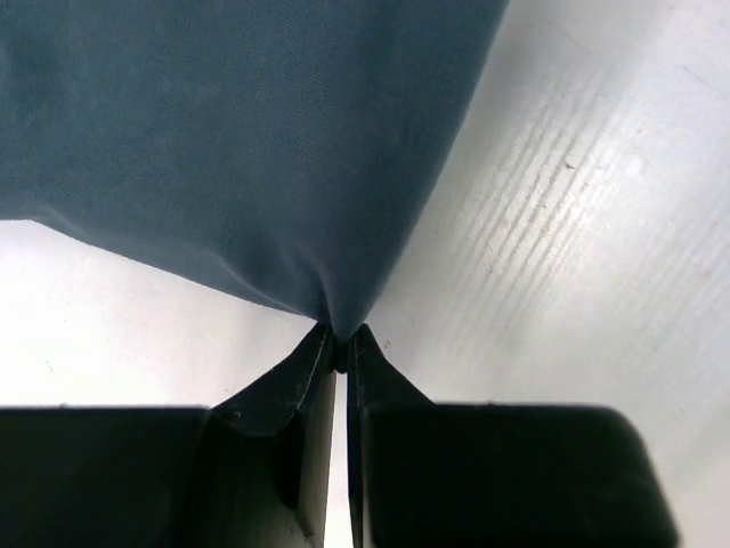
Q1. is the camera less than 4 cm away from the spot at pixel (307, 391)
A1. no

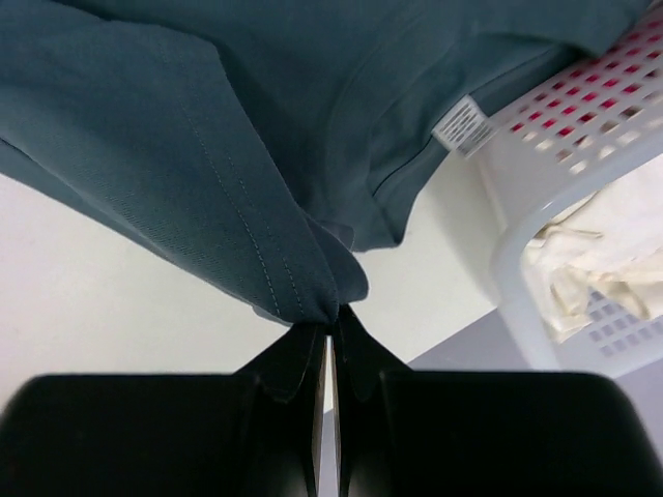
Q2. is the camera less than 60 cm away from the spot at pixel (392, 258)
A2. yes

